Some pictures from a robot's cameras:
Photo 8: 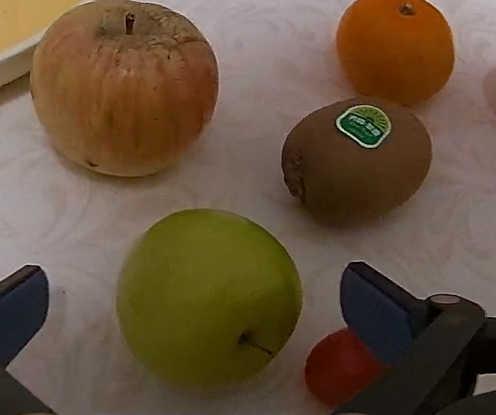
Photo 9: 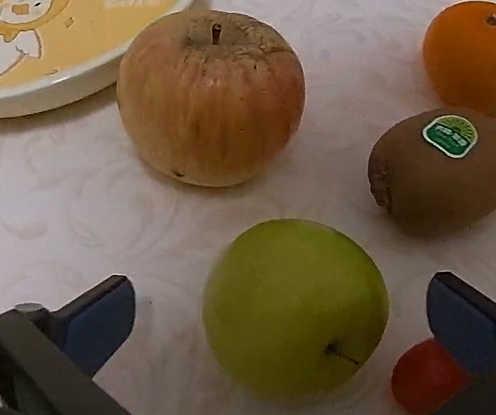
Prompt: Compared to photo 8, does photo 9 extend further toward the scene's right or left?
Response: left

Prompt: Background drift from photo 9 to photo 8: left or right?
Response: left

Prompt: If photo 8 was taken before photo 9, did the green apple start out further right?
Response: no

